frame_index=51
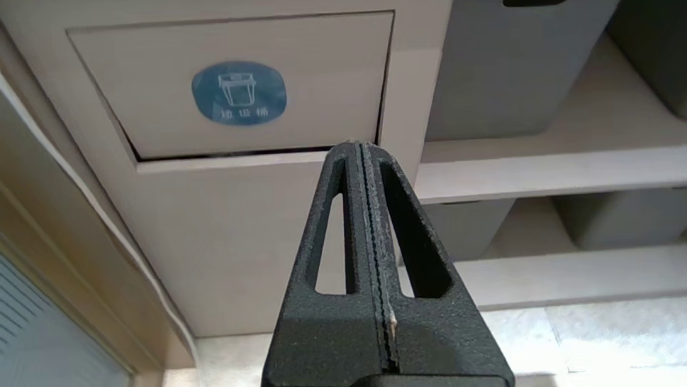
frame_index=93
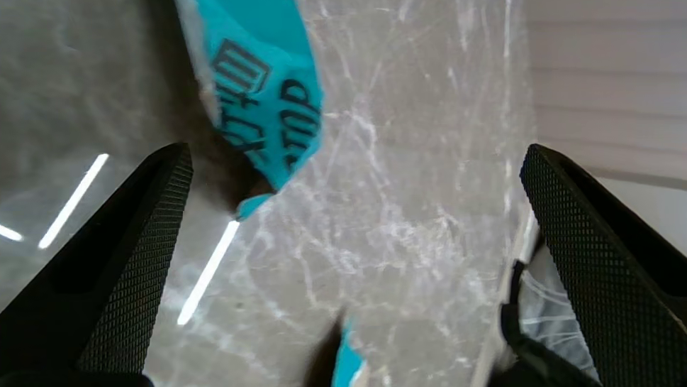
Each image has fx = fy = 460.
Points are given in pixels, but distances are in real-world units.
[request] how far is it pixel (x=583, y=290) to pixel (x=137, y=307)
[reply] 9.2 centimeters
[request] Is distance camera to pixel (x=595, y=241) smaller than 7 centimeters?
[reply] no
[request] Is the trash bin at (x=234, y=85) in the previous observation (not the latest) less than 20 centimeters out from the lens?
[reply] no
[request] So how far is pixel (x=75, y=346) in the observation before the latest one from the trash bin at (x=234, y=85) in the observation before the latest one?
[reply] 44.9 centimeters
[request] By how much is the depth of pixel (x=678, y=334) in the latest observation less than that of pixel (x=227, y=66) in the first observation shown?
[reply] 35.9 centimeters
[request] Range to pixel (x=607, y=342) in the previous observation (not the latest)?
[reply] 99.8 centimeters
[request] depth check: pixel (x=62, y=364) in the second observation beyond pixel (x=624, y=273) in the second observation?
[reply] no
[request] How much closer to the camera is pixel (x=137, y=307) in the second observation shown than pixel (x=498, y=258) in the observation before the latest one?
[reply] 99.0 centimeters
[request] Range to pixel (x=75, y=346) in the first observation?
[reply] 62.2 centimeters
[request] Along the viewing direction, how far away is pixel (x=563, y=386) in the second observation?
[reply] 60.9 centimeters
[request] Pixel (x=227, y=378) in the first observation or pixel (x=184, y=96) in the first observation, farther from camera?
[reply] pixel (x=227, y=378) in the first observation
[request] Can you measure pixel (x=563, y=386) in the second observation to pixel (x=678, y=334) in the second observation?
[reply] 62.6 centimeters
